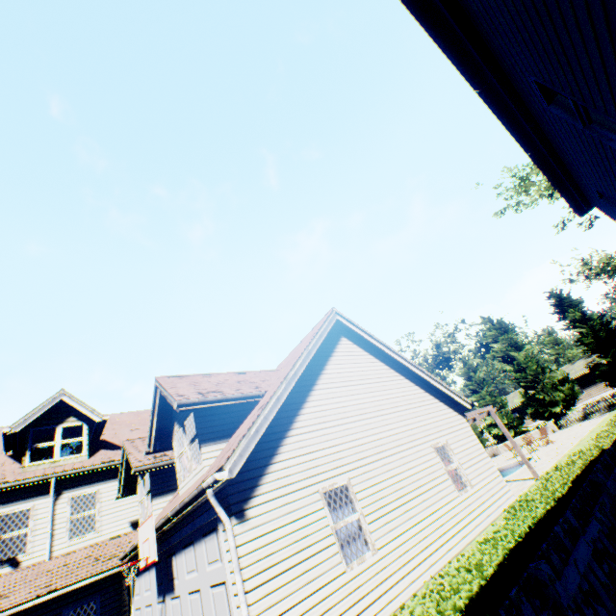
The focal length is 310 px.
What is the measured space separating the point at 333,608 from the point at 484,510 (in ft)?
21.2

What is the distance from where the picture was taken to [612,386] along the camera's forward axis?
3056 cm

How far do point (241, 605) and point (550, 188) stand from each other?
33005 mm

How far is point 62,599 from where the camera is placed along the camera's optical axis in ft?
34.2

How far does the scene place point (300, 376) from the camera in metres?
9.04

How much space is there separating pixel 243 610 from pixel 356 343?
8.09 metres

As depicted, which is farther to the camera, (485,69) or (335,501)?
(335,501)

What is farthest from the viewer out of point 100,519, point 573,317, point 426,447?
point 573,317

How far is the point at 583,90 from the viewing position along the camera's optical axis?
12.0 ft

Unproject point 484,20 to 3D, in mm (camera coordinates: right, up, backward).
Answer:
(2298, 3739, -4008)

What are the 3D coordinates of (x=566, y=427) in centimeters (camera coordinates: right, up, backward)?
(2509, -1164, -2991)

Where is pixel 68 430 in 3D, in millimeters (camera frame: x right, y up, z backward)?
(-11946, -6129, -15383)

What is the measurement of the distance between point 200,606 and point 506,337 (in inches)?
1492

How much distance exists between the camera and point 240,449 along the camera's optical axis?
20.4 feet

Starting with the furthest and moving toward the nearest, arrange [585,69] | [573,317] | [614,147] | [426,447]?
[573,317], [426,447], [614,147], [585,69]

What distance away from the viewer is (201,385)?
354 inches

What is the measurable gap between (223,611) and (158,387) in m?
5.60

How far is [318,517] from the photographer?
22.0ft

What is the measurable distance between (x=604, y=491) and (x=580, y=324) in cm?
3651

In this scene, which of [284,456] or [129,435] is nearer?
[284,456]

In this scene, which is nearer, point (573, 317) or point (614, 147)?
point (614, 147)

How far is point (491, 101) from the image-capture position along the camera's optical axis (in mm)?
5465

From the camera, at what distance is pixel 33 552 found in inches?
422
